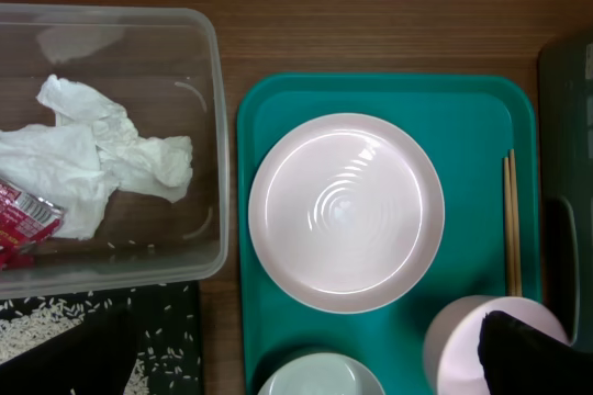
(1) Which way, and how far, should the hand shift sideways to be centered on the white plate at (x=347, y=198)? Give it in centimetres. Round it. Just the number. Positive means right.
Solution: +4
(2) gripper pushed 10 centimeters where it points... still short of the white plate at (x=347, y=198)? Write 1 for yes and 0 for no.
Solution: 1
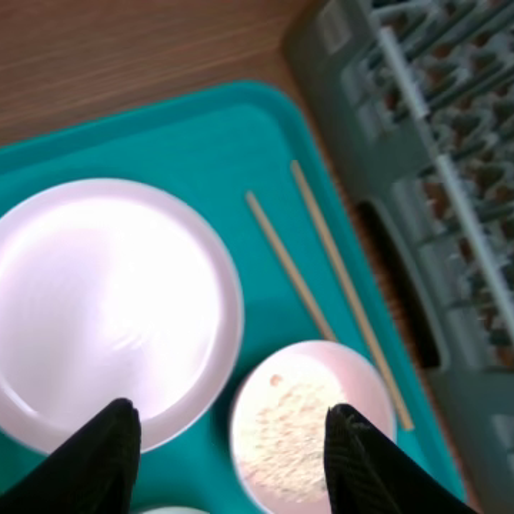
(3) Which way, and how far, should the hand shift sideways to be centered on the white plate at (x=97, y=300)? Give it in centimetres. Round it. Just the number. Count right as positive.
Solution: -9
(4) gripper pushed 9.2 centimeters where it points... still short of the white plate at (x=97, y=300)? Write 1 for yes and 0 for no.
Solution: 1
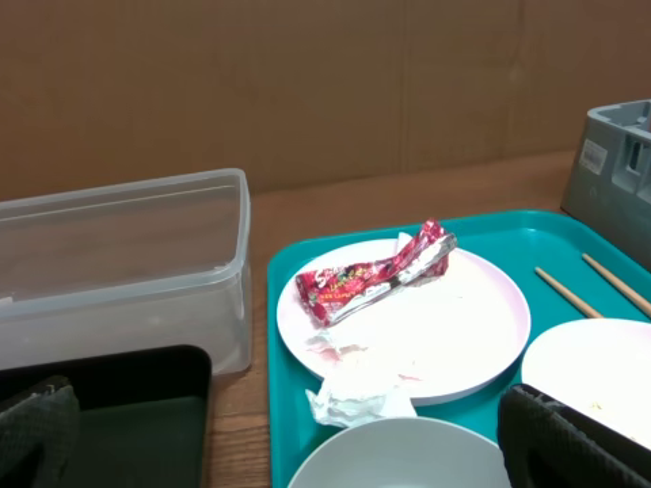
(5) Which way, and how far, should the hand shift sideways to be centered on the red-and-white wrapper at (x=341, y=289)? Give it in centimetres. Round it. Just the number. Count right as positive.
Solution: +4
(6) gripper pushed 10 centimeters where it points... still short of the white plate at (x=471, y=305)? Write 1 for yes and 0 for no.
Solution: 1
